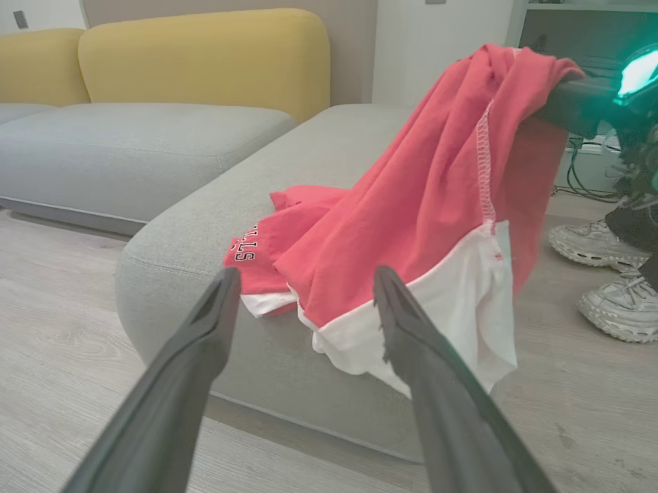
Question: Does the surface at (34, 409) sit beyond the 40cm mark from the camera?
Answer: Yes

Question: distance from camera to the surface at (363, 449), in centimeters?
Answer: 59.2cm.

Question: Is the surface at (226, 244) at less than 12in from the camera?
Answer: No

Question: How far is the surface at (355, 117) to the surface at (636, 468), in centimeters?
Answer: Somewhere around 107.5cm.

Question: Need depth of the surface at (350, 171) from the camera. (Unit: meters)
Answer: 0.673m.

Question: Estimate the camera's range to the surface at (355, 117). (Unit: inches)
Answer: Roughly 44.0in.

